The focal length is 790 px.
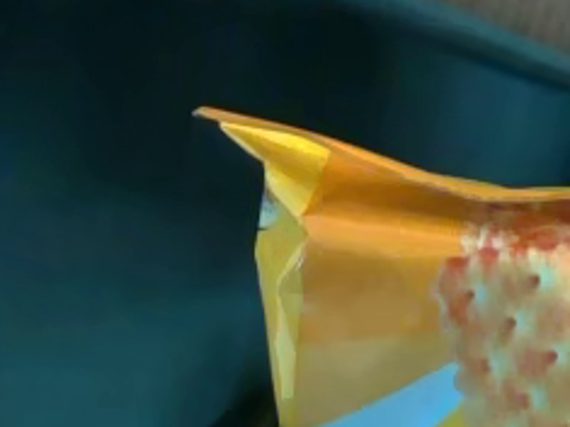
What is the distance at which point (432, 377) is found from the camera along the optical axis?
0.08 metres

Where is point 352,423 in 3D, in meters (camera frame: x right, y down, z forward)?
(0.007, 0.022, 0.084)

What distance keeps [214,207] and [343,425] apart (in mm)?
112

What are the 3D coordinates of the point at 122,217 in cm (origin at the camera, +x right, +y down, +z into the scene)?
(-3.6, 0.0, 19.9)

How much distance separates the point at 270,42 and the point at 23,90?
6.1 centimetres

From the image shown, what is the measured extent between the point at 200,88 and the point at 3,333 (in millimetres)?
76

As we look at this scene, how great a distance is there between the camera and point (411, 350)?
81 millimetres

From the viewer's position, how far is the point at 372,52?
177 mm

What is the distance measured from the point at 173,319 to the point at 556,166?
96 mm

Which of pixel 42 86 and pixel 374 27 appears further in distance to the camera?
pixel 42 86

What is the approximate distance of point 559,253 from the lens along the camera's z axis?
0.246 ft

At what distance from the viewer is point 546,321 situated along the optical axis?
0.08 meters

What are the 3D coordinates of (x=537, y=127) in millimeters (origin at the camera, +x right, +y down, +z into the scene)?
(55, -19, 167)

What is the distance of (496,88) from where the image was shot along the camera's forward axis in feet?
0.55

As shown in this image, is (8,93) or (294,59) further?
(8,93)

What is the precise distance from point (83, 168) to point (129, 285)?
0.03m

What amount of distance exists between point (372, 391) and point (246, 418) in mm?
13

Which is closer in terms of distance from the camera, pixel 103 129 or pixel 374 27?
pixel 374 27

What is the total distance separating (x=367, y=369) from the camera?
83 millimetres

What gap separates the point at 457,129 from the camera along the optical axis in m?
0.17

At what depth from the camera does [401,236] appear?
0.08 m
